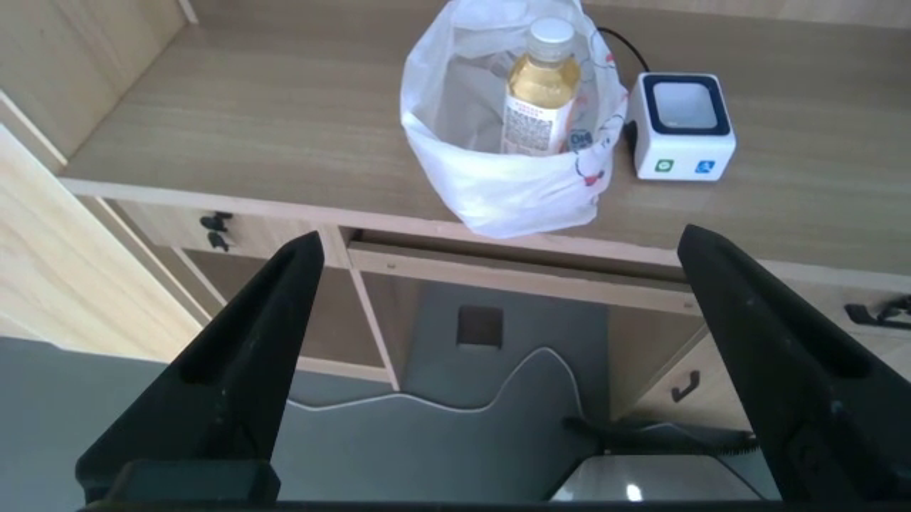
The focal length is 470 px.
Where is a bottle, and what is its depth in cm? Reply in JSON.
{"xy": [543, 84], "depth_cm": 40.6}
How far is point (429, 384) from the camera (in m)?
1.11
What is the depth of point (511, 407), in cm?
107.9
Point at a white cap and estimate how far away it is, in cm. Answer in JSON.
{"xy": [551, 33], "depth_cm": 38.4}
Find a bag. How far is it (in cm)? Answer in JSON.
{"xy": [517, 194], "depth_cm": 42.2}
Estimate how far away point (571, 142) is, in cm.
54.6
